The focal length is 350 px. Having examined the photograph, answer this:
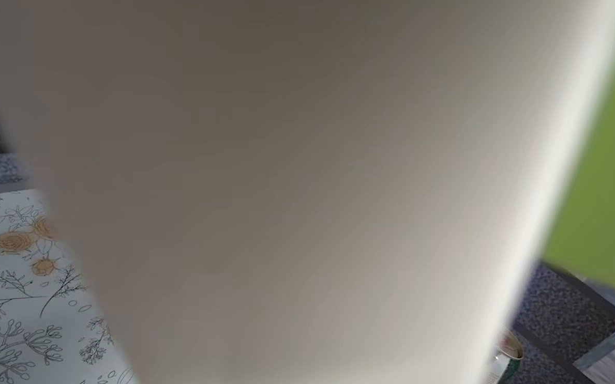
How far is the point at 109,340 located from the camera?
29.5 cm

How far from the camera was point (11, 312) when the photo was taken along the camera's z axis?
0.276 m

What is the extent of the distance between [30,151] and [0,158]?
1.505 ft

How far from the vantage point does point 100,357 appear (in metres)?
0.279

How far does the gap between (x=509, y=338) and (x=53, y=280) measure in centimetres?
48.8

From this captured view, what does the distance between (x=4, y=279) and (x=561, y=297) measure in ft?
2.044

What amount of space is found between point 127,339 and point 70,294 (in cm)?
32.3

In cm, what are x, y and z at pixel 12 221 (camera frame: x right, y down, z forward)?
(-29.6, 2.9, 34.4)

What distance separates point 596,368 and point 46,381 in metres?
0.616

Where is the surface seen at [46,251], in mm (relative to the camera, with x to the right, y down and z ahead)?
(-257, 55, 335)

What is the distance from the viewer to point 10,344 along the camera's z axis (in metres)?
0.257

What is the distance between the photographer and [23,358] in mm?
253

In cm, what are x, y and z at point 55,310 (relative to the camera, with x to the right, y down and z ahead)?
(-22.2, 9.8, 29.4)

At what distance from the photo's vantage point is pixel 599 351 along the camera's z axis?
437mm

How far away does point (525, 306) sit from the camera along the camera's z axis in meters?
0.474

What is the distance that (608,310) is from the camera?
428 mm

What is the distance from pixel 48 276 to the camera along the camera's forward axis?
0.315m
